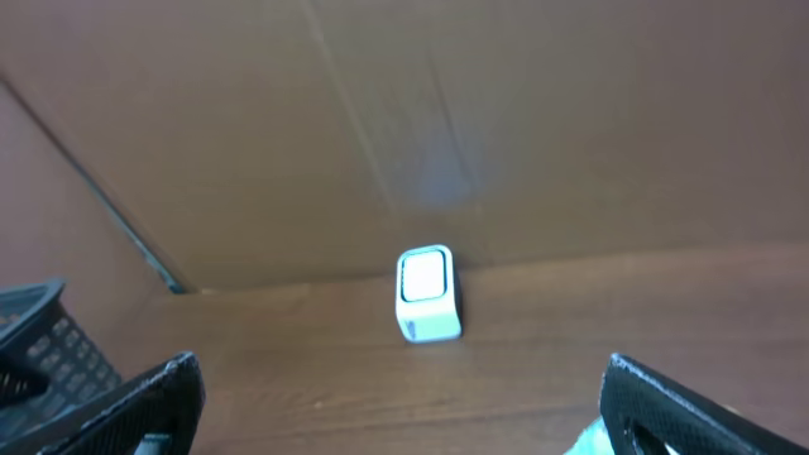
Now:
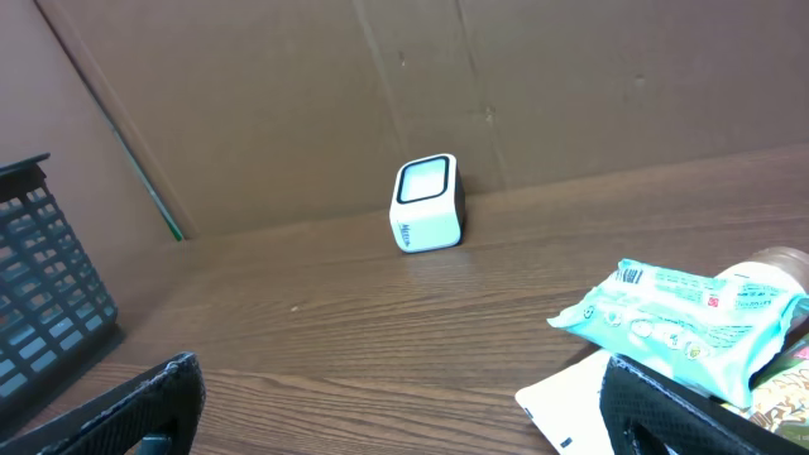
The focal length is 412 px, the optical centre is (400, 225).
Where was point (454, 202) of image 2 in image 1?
[454, 302]
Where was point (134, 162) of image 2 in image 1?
[120, 222]
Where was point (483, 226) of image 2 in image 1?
[478, 314]
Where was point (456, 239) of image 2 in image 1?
[458, 333]
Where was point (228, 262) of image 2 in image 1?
[235, 332]
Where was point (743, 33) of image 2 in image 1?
[700, 159]
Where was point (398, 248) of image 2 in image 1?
[404, 338]
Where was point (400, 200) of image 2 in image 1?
[404, 298]
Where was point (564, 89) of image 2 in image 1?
[547, 189]
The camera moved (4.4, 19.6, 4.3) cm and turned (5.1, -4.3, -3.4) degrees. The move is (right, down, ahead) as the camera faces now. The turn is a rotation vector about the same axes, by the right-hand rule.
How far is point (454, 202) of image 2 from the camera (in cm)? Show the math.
In image 1: (454, 302)
Lens distortion: small
With the camera's turn undone = (454, 302) rotated by (-5.1, 4.3, 3.4) degrees = (481, 346)
Parallax in y = 346 − 202 = 144 px
Pixels from centre = 346 − 225 = 121 px
Depth = (focal length × move down − pixels from centre × move ahead) ÷ parallax = (412 × 19.6 − 121 × 4.3) ÷ 144 = (8075.2 − 520.3) ÷ 144 = 7554.9 ÷ 144 = 52.5 cm
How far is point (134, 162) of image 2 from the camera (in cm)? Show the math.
In image 1: (120, 222)
Lens distortion: small
With the camera's turn undone = (120, 222) rotated by (-5.1, 4.3, 3.4) degrees = (162, 243)
Parallax in y = 243 − 162 = 81 px
Pixels from centre = 243 − 225 = 18 px
Depth = (focal length × move down − pixels from centre × move ahead) ÷ parallax = (412 × 19.6 − 18 × 4.3) ÷ 81 = (8075.2 − 77.4) ÷ 81 = 7997.8 ÷ 81 = 98.7 cm
